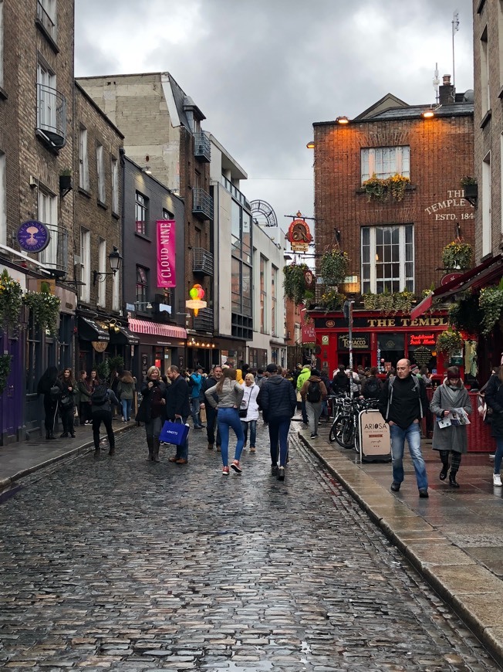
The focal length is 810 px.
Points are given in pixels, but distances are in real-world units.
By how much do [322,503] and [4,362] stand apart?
682 centimetres

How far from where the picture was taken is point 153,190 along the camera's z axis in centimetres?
3712

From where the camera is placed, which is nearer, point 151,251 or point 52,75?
point 52,75

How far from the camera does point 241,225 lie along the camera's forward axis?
192 ft

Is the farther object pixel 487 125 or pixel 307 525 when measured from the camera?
pixel 487 125

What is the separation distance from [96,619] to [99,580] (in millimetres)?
1066

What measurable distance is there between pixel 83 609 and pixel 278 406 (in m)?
7.29

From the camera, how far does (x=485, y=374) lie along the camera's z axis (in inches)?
715

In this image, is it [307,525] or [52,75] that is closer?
[307,525]

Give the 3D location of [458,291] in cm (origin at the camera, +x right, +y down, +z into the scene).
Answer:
(386, -83, 1520)

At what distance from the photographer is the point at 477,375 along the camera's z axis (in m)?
19.0

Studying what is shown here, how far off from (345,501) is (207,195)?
38.4m

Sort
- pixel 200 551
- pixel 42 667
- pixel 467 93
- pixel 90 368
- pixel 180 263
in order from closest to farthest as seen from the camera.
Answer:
1. pixel 42 667
2. pixel 200 551
3. pixel 90 368
4. pixel 467 93
5. pixel 180 263

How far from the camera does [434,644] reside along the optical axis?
5172 mm

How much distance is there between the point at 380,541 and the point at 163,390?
8.28 meters

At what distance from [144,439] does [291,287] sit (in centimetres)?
1208

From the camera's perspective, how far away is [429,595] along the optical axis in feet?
20.8

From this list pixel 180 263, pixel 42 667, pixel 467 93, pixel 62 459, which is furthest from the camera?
pixel 180 263

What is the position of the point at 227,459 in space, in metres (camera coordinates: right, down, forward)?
(-0.40, 2.09, 13.76)

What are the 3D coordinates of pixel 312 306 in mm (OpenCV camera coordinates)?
(2426, -1175, 32219)

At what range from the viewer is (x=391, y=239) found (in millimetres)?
31859

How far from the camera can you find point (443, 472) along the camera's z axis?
11898 mm

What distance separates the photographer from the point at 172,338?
4006 centimetres
